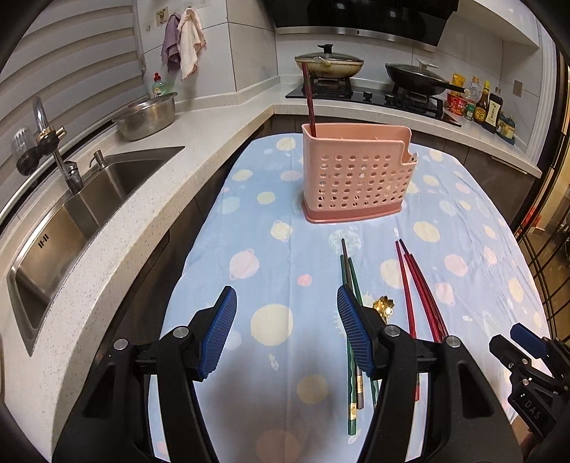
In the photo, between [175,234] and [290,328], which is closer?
[290,328]

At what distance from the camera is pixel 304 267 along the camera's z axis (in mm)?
295

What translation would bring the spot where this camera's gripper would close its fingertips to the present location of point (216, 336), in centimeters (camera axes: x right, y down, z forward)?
(-3.0, 1.2, -4.5)

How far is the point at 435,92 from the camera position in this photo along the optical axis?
2.160ft

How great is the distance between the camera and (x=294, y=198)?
0.39 m

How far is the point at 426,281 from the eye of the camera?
261 mm

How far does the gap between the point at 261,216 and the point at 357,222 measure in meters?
0.16

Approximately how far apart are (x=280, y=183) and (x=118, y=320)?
0.38m

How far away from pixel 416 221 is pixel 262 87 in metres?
0.92

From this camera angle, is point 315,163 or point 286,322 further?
point 315,163

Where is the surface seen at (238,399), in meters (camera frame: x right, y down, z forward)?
(-0.050, 0.179, 0.178)

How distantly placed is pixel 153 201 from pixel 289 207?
0.785 ft

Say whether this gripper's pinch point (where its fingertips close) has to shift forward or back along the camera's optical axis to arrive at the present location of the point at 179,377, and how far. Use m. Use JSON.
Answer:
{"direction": "back", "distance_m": 0.079}

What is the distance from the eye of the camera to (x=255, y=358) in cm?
21.2

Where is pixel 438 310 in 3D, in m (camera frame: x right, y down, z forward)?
(0.207, 0.107, 0.229)

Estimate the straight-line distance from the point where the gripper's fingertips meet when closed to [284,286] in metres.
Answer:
0.15

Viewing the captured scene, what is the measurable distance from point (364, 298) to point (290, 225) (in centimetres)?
16.2

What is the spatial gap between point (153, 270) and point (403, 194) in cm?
44.0

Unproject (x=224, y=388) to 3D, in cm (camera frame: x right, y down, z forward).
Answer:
(-6.6, 17.1, 18.6)

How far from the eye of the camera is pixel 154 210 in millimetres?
304

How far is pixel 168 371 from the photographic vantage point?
0.174ft

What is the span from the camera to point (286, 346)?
8.74 inches

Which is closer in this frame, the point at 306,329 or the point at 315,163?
the point at 306,329

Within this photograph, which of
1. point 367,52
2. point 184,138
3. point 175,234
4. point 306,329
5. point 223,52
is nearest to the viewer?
point 306,329

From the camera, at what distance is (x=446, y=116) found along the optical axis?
0.68 metres

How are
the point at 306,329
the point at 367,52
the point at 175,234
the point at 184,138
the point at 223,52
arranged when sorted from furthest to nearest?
the point at 367,52, the point at 223,52, the point at 184,138, the point at 175,234, the point at 306,329

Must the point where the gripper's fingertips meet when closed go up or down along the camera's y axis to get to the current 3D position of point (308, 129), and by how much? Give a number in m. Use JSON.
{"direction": "up", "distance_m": 0.179}
